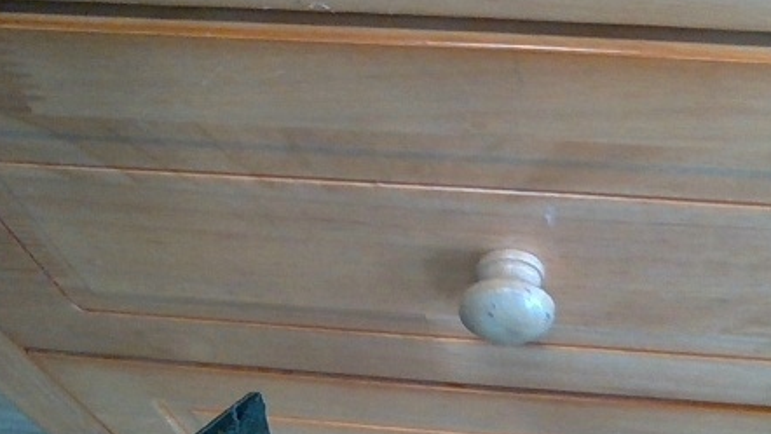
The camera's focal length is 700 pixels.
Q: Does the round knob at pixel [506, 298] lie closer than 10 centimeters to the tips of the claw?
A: yes
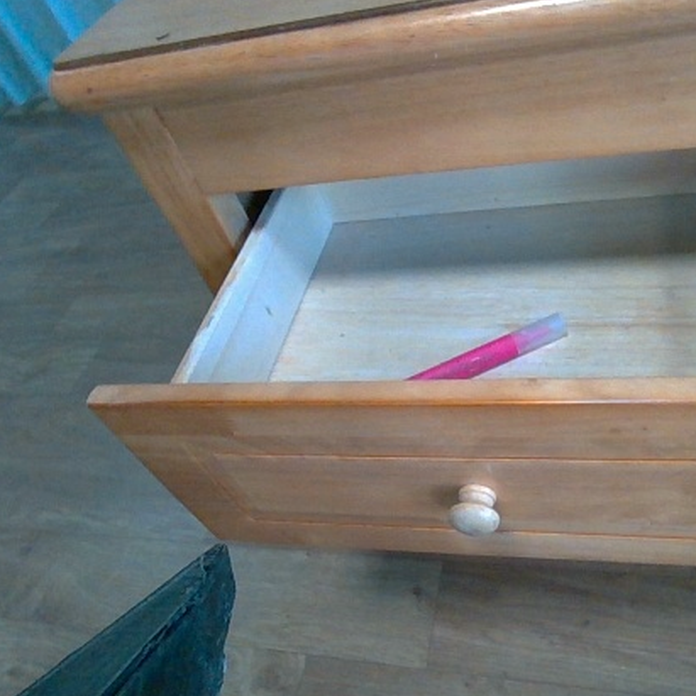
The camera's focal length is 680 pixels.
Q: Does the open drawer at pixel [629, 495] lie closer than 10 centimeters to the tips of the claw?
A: no
